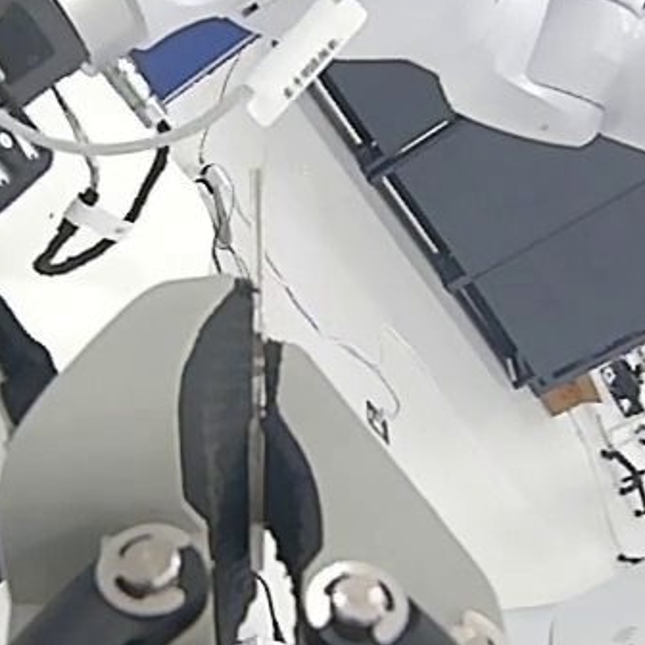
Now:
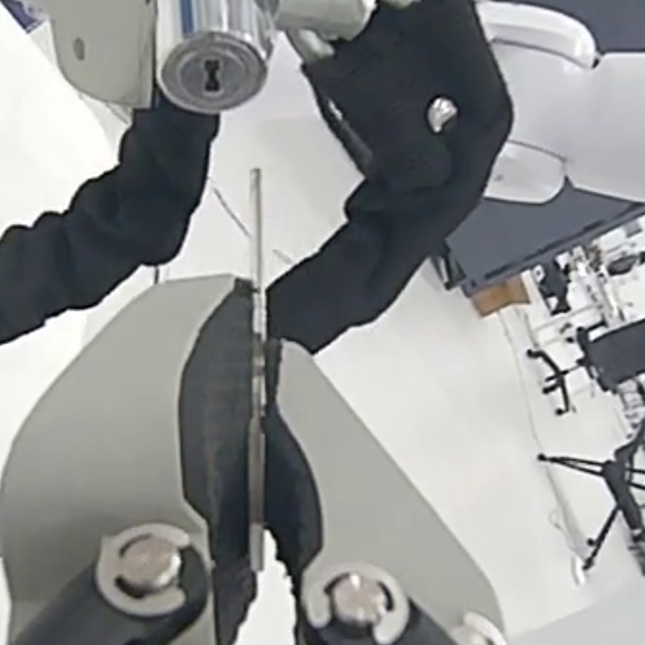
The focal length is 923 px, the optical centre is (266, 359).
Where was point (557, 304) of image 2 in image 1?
[630, 405]
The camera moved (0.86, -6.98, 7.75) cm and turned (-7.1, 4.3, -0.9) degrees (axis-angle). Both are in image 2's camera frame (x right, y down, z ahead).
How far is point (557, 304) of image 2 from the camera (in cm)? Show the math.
In image 1: (630, 405)
Lens distortion: small
Without the rotation = (630, 405) rotated by (7.1, -4.3, 0.9) degrees = (553, 296)
Parallax in y = 296 - 304 = -8 px, too small to triangulate
Depth by eye ~ 605.7 cm
